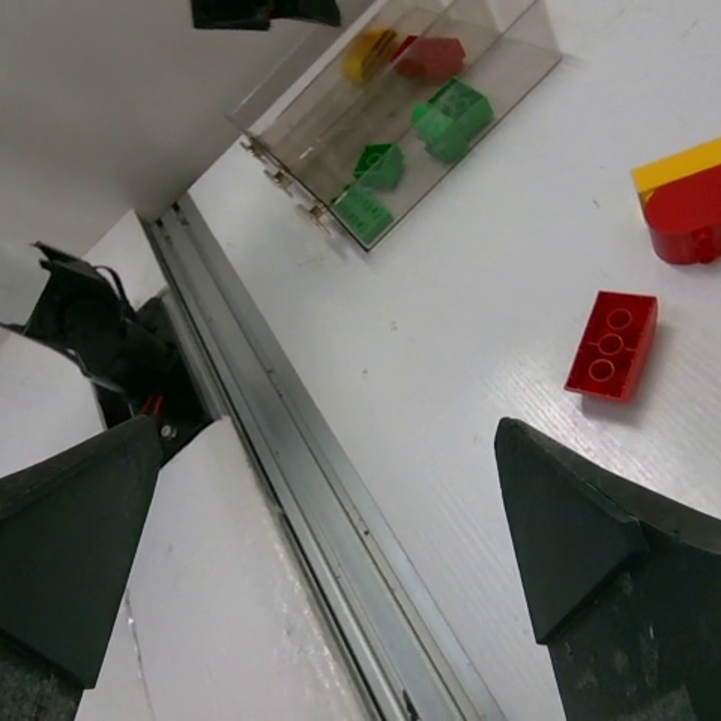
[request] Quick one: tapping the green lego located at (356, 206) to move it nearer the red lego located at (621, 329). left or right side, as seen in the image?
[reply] Left.
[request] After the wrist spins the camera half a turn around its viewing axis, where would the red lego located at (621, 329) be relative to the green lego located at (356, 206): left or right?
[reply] Left.
